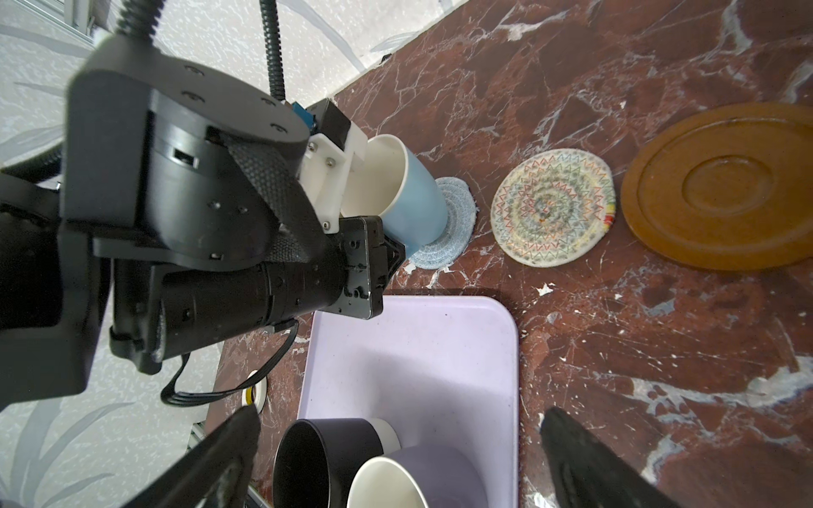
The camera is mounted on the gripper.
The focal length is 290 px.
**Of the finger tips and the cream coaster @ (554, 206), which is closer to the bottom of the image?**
the finger tips

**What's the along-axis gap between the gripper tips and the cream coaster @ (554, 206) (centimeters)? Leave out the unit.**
18.8

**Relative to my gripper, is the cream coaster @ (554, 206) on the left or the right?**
right

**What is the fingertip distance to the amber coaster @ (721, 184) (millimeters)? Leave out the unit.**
259

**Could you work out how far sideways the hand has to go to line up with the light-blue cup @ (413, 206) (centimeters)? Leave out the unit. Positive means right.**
+1.9

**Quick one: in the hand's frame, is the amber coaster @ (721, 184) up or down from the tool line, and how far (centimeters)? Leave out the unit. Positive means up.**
+4.1

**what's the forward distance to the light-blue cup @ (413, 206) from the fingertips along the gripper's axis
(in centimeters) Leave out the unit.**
18.7

